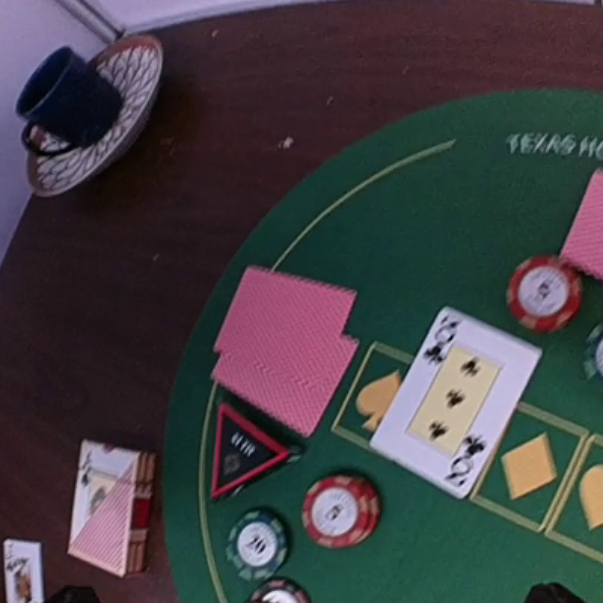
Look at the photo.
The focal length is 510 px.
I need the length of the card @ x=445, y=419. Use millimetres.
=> 90
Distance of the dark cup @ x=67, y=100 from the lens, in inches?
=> 16.8
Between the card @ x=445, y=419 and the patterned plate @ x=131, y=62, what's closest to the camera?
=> card
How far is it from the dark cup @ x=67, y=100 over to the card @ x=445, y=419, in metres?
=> 0.451
